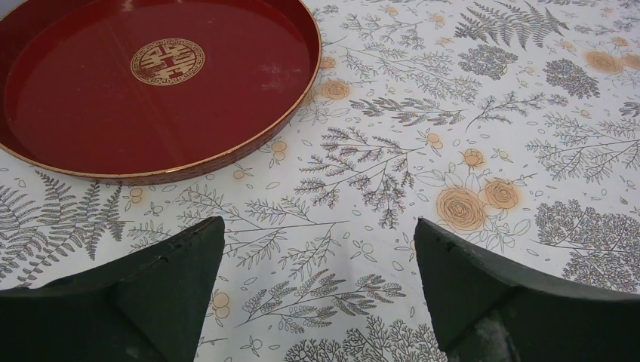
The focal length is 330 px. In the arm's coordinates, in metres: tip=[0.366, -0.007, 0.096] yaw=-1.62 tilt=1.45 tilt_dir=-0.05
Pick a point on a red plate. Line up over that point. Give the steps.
Red plate: pixel (154, 86)
Spot straight below the gripper: (310, 280)
Gap right in the picture: about -0.151 m
Gap up in the picture: about 0.176 m
Picture right, in the arm's axes = (cos(yaw), sin(yaw)) = (cos(-1.62), sin(-1.62)) = (-0.049, -0.999)
Picture up, in the arm's axes = (-sin(yaw), cos(yaw)) = (0.999, -0.049)
Move = gap right * picture right + gap up * picture up = -0.151 * (-0.049, -0.999) + 0.176 * (0.999, -0.049) = (0.183, 0.142) m
New position = tip + move = (0.366, -0.007) + (0.183, 0.142) = (0.549, 0.135) m
Length of the move = sqrt(0.183^2 + 0.142^2) = 0.232 m
Lined up before the move (within 0.02 m)? 0.232 >= 0.02, so no
